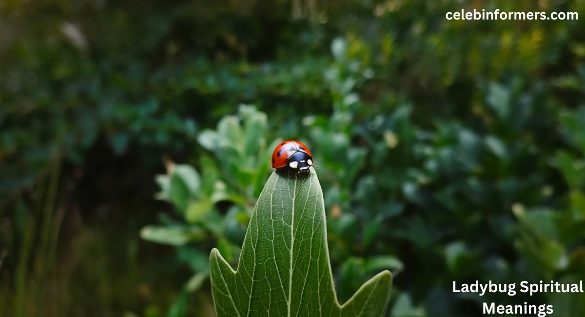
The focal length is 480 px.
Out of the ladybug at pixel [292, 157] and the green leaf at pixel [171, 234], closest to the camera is the ladybug.
